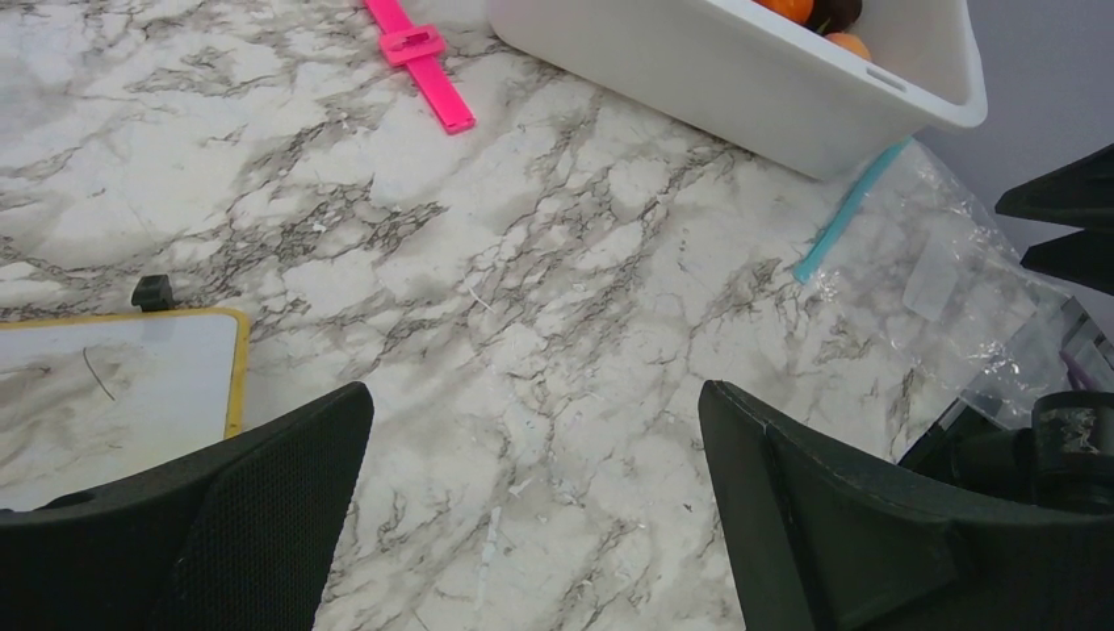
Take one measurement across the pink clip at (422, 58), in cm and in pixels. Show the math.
Actual size ≈ 3.8 cm
Opposite edges: (408, 71), (444, 42)
Apparent size = √((444 − 408)² + (71 − 42)²) = 46 px
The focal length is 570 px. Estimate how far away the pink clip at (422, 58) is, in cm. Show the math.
Distance from the camera = focal length × actual size ÷ apparent size = 570 × 3.8 ÷ 46 = 47.1 cm
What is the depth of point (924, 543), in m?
0.062
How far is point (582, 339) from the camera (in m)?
0.431
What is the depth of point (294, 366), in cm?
35.6
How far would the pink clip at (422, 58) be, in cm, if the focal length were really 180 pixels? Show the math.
Distance from the camera = focal length × actual size ÷ apparent size = 180 × 3.8 ÷ 46 = 14.9 cm
